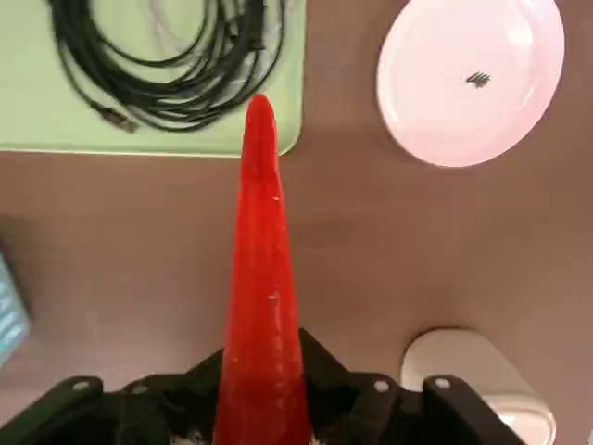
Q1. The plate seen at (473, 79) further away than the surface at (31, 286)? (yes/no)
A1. no

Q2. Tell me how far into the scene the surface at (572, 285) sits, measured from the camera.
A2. In camera coordinates, the surface at (572, 285) has a depth of 18.7 inches.

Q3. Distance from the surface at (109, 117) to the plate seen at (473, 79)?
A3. distance from the plate seen at (473, 79) to the surface at (109, 117) is roughly 14.7 inches

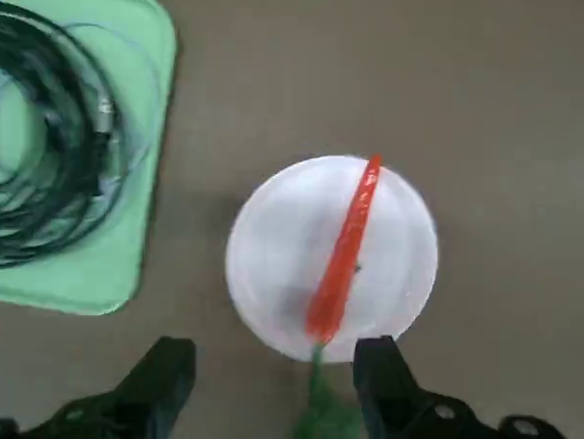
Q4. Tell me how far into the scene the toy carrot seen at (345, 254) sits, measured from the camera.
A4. In camera coordinates, the toy carrot seen at (345, 254) has a depth of 12.8 inches.

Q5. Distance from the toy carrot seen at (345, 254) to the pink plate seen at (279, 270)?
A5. distance from the pink plate seen at (279, 270) to the toy carrot seen at (345, 254) is roughly 2.3 inches

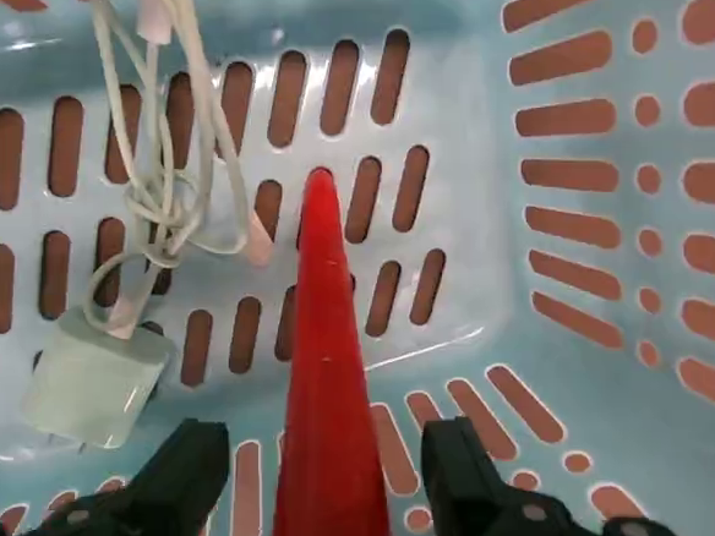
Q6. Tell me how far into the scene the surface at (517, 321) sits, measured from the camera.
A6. In camera coordinates, the surface at (517, 321) has a depth of 8.7 inches.

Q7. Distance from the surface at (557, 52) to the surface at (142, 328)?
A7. distance from the surface at (142, 328) to the surface at (557, 52) is roughly 7.5 inches

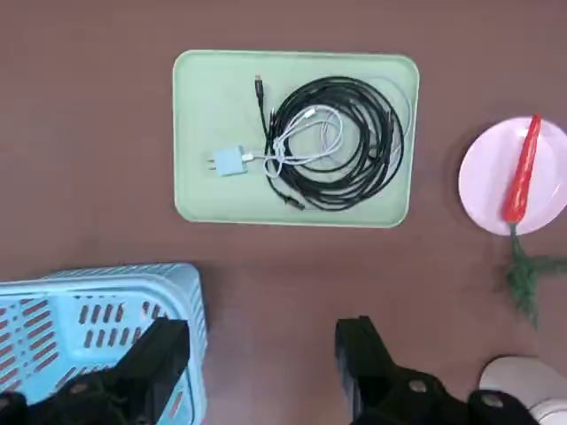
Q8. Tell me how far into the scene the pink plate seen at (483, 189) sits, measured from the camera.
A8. In camera coordinates, the pink plate seen at (483, 189) has a depth of 21.6 inches.

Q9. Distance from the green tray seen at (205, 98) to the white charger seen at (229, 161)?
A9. distance from the white charger seen at (229, 161) to the green tray seen at (205, 98) is roughly 4.1 inches

